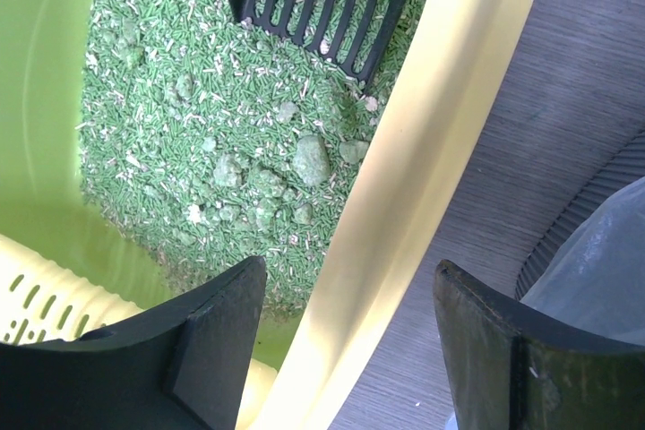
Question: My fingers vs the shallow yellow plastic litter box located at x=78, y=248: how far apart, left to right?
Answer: Around 20.8 centimeters to the left.

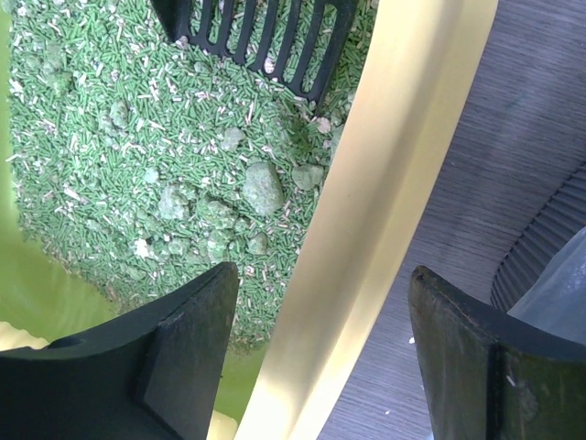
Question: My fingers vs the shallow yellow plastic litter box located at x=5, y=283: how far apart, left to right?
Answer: Around 22.7 centimeters to the left.

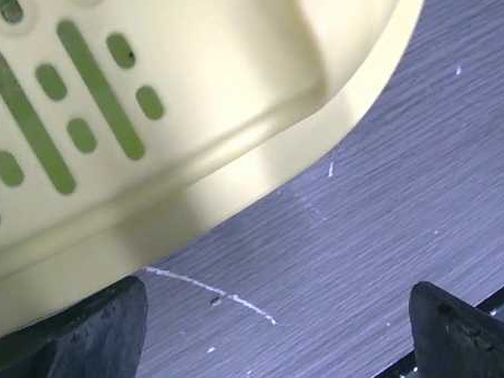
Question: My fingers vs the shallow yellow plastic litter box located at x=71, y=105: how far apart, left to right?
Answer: Around 3.3 centimeters to the left.

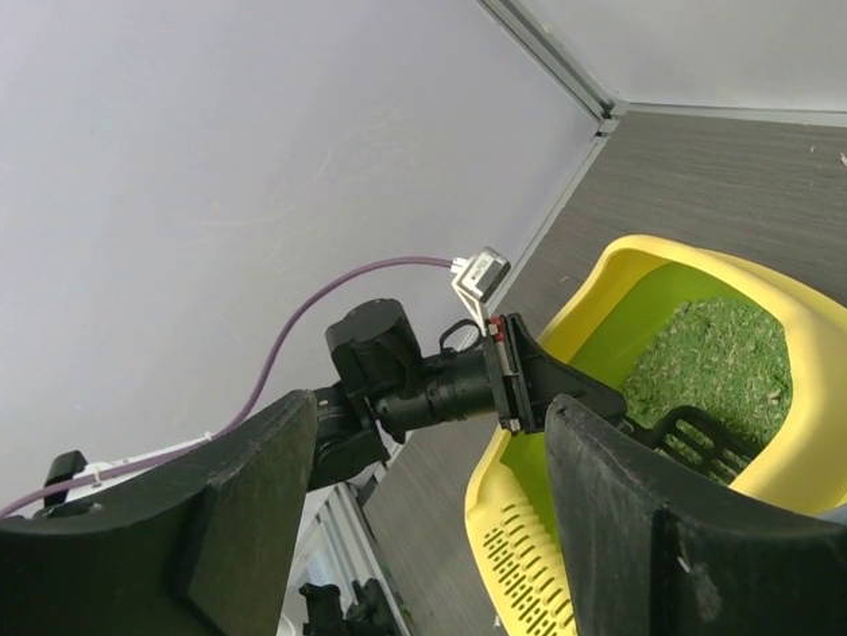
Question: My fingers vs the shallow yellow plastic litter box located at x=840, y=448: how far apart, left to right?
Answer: Around 23.8 centimeters to the right.

